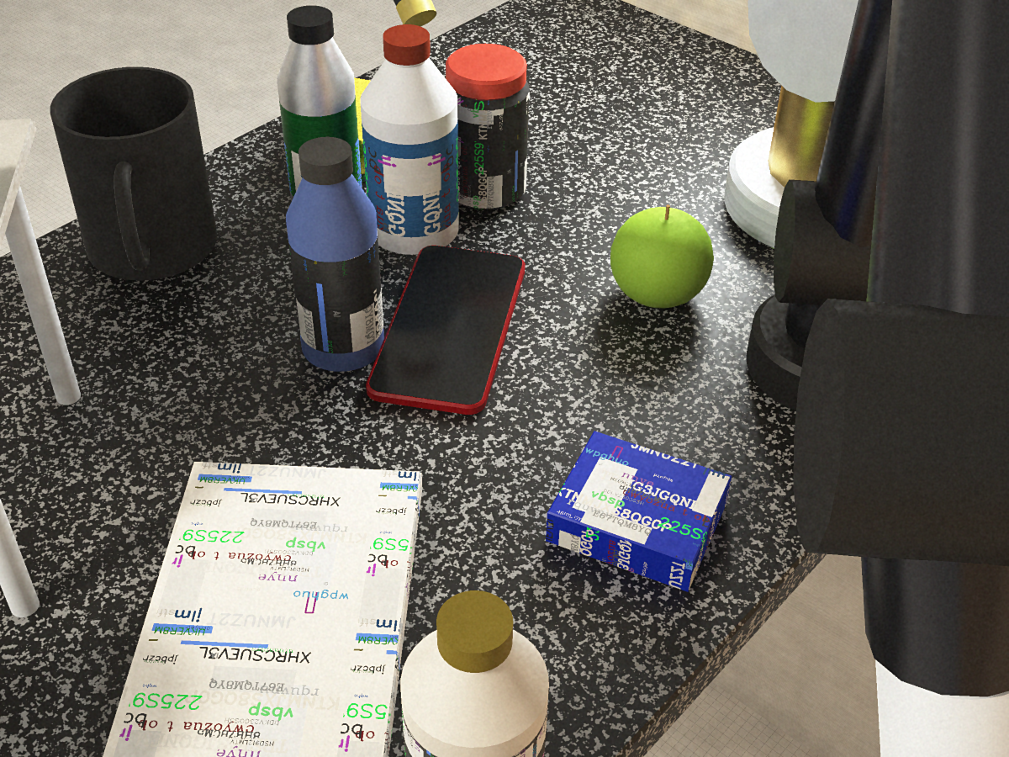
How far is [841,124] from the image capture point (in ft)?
2.191

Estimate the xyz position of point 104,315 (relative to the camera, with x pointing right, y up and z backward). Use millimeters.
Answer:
(-263, 41, -835)

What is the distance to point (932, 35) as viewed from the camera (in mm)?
419

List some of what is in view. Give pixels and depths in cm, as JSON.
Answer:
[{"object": "bottle", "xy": [474, 685], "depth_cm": 49.6}, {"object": "box", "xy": [638, 510], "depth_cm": 68.5}]

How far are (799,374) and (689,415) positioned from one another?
0.070 m

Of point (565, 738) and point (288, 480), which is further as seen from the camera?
point (288, 480)

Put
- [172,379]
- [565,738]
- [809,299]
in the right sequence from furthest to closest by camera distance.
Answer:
[172,379] → [809,299] → [565,738]

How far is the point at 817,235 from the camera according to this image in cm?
70.6

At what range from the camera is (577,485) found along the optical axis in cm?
69.7

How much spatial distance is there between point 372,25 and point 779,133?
2.238 metres

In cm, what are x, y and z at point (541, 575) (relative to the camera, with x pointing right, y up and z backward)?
(2.0, -10.6, -68.2)

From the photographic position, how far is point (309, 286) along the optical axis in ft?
2.481

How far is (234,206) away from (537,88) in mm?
285

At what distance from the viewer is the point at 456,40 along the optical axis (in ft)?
3.664

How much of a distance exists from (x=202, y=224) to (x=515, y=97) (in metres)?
0.232

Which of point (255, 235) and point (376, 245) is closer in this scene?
point (376, 245)

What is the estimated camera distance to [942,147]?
1.268 ft

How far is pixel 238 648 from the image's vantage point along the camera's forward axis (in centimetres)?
62.7
